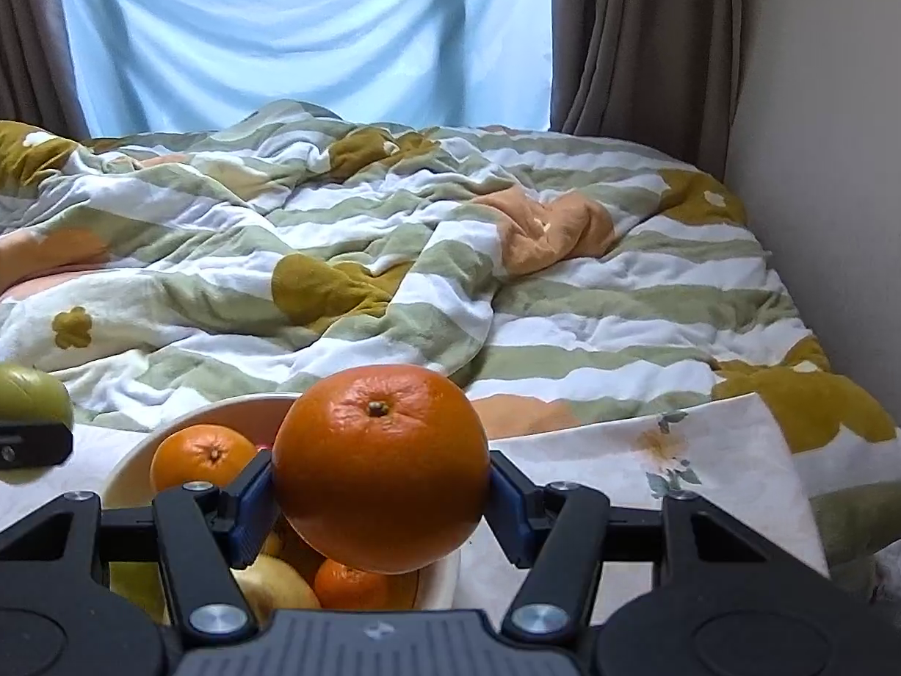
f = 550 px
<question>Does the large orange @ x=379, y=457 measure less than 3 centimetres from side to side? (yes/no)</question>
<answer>no</answer>
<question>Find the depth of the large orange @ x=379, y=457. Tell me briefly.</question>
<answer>Close to 10.8 centimetres.</answer>
